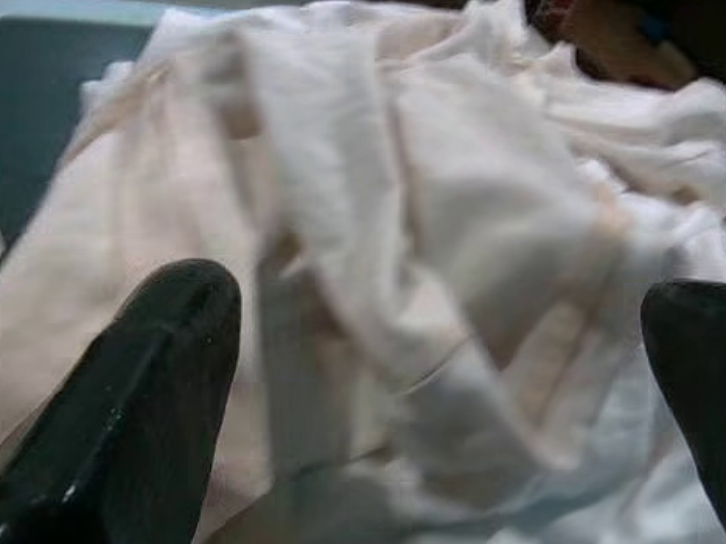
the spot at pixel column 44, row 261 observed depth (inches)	5.1
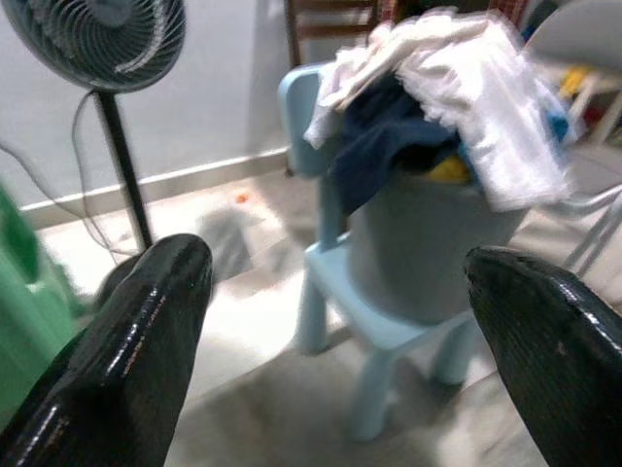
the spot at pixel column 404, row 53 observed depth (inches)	19.2
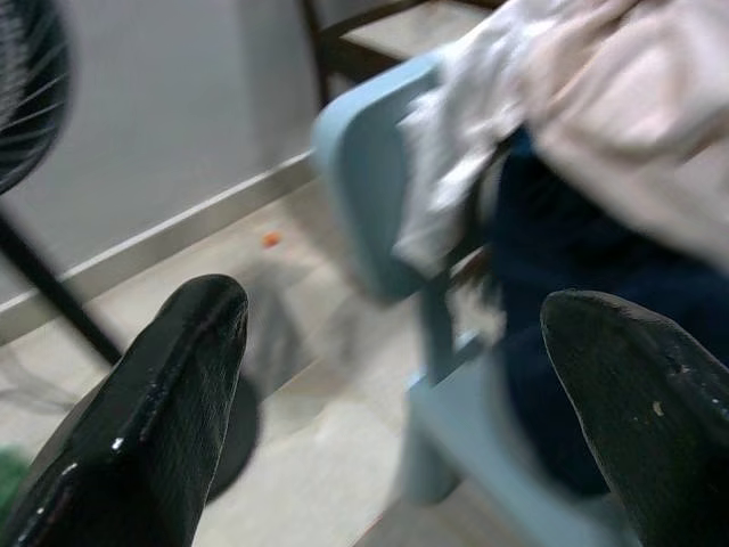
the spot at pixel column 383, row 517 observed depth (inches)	29.9
